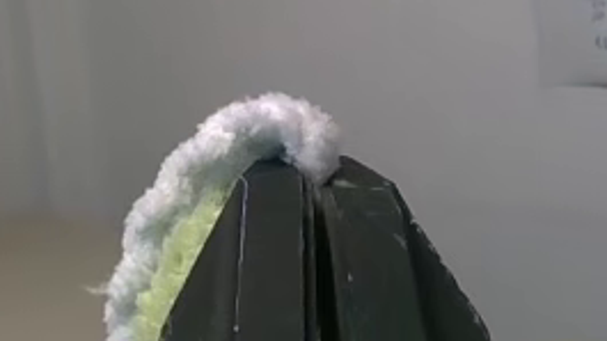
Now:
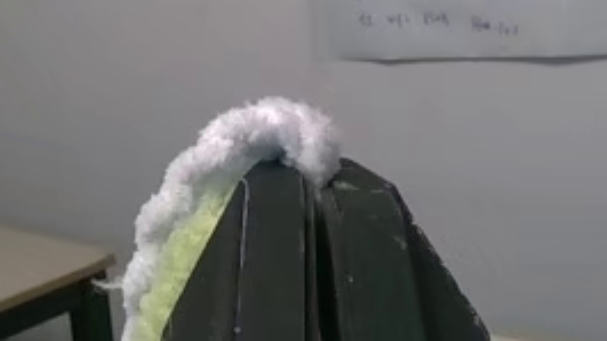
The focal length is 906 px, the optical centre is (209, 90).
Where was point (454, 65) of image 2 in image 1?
out of view
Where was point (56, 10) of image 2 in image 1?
[266, 37]
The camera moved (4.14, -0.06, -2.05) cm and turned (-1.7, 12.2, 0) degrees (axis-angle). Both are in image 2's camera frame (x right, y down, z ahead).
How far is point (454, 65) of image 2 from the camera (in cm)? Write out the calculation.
Same point in image 1: out of view, so can't triangulate
Depth by eye ≈ 140.8 cm
